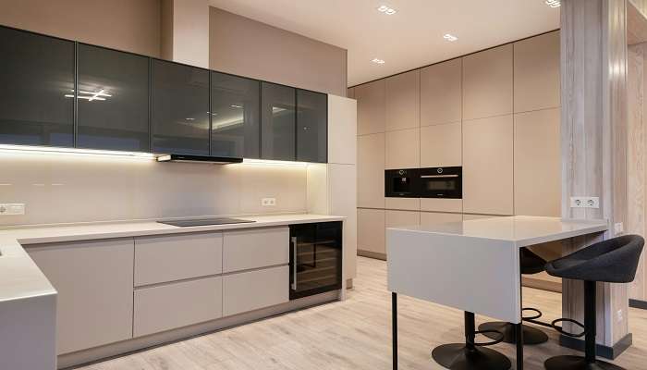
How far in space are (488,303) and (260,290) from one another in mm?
2033

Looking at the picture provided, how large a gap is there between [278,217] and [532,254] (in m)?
2.22

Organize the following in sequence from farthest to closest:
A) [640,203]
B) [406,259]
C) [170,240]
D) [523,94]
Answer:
1. [523,94]
2. [640,203]
3. [170,240]
4. [406,259]

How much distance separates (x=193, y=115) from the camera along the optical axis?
3244 mm

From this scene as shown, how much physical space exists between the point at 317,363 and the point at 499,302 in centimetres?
130

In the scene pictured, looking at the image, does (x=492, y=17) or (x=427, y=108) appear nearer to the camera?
(x=492, y=17)

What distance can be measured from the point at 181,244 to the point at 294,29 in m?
2.64

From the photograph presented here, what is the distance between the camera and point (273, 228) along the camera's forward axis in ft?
11.4

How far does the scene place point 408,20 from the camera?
3992 millimetres

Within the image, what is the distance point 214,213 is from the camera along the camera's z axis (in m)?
3.74

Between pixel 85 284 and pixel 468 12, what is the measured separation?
3.98 metres

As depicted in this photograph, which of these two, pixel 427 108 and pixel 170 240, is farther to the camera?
pixel 427 108

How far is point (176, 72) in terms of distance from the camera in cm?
316

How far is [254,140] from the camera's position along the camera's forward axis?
3.65 meters

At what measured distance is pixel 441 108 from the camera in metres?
5.34

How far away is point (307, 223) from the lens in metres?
3.70

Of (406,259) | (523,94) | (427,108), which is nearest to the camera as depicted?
(406,259)

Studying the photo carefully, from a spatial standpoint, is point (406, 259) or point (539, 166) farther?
point (539, 166)

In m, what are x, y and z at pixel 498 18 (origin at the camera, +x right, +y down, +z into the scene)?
(1.78, -1.70, 3.97)

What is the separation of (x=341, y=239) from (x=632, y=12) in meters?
3.11

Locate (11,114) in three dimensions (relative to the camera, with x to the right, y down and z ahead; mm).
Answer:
(-1946, -441, 2436)

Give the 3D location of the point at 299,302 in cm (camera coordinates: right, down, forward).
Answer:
(-23, 112, 373)

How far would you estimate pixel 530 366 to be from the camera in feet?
8.38
